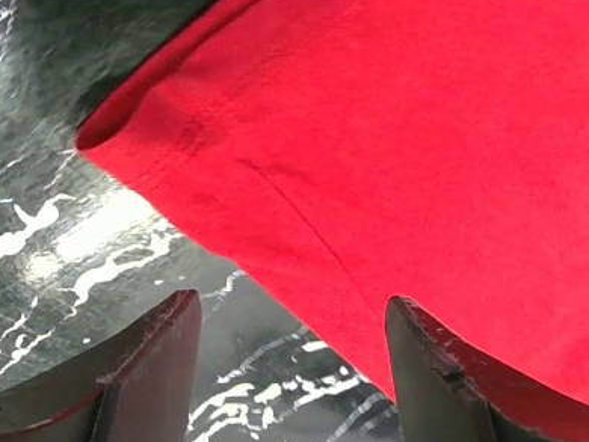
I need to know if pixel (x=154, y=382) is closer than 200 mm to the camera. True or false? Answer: True
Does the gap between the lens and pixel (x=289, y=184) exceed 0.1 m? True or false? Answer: True
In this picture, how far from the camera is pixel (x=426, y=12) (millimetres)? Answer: Approx. 202 mm
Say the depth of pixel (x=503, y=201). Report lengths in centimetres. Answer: Approx. 27.6 cm
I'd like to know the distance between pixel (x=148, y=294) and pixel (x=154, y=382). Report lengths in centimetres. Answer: Approx. 13.1 cm
